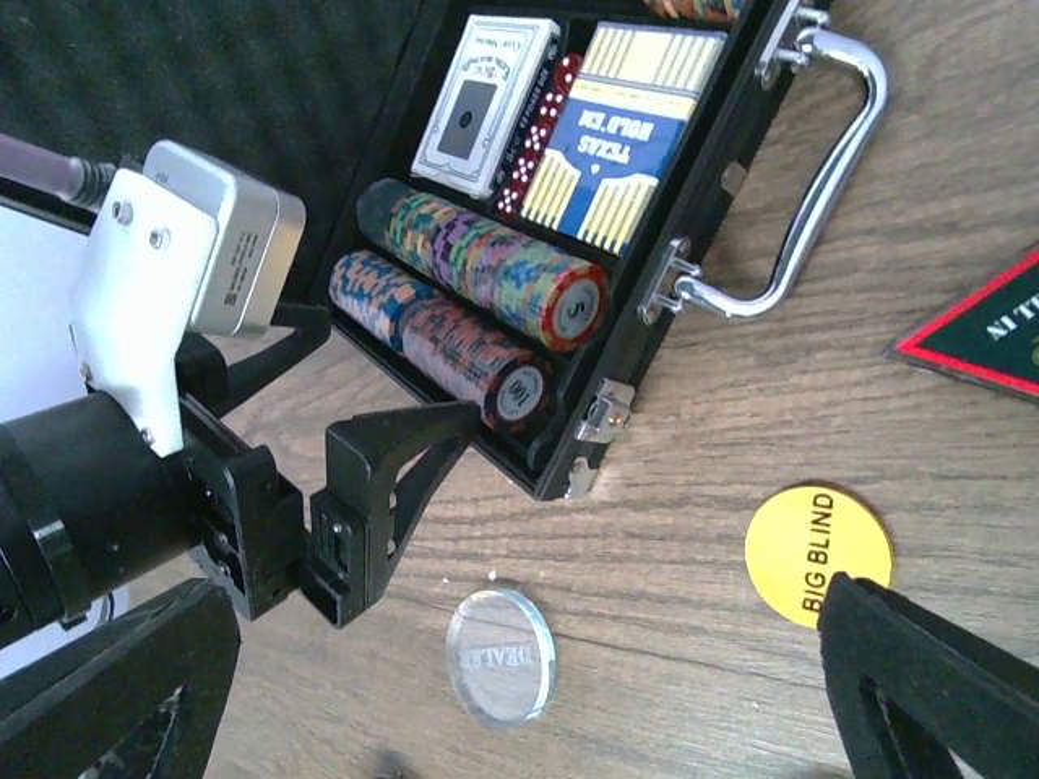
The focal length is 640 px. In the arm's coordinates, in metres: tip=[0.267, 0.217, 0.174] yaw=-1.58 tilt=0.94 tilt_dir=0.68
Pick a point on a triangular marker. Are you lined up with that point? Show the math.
Triangular marker: at (991, 325)
Spot straight below the gripper: (840, 576)
Gap right in the image: about 0.052 m
Gap up in the image: about 0.073 m
Image right, in the arm's axes = (cos(yaw), sin(yaw)) = (cos(-1.58), sin(-1.58)) = (-0.009, -1.000)
Image up, in the arm's axes = (-sin(yaw), cos(yaw)) = (1.000, -0.009)
Move = gap right * image right + gap up * image up = 0.052 * (-0.009, -1.000) + 0.073 * (1.000, -0.009) = (0.073, -0.053) m
Target = tip + move = (0.267, 0.217) + (0.073, -0.053) = (0.340, 0.164) m
Distance to move = sqrt(0.073^2 + (-0.053)^2) = 0.090 m
Lined up (within 0.02 m)? 0.090 >= 0.02, so no
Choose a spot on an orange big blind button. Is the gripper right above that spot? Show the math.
Orange big blind button: at (817, 552)
Spot straight below the gripper: (840, 576)
Gap right in the image: about -0.006 m
Gap up in the image: about 0.008 m
Image right, in the arm's axes = (cos(yaw), sin(yaw)) = (cos(-1.58), sin(-1.58)) = (-0.009, -1.000)
Image up, in the arm's axes = (-sin(yaw), cos(yaw)) = (1.000, -0.009)
Move = gap right * image right + gap up * image up = -0.006 * (-0.009, -1.000) + 0.008 * (1.000, -0.009) = (0.008, 0.006) m
Target = tip + move = (0.267, 0.217) + (0.008, 0.006) = (0.275, 0.223) m
Distance to move = sqrt(0.008^2 + 0.006^2) = 0.010 m
Lined up (within 0.02 m)? 0.010 < 0.02, so yes
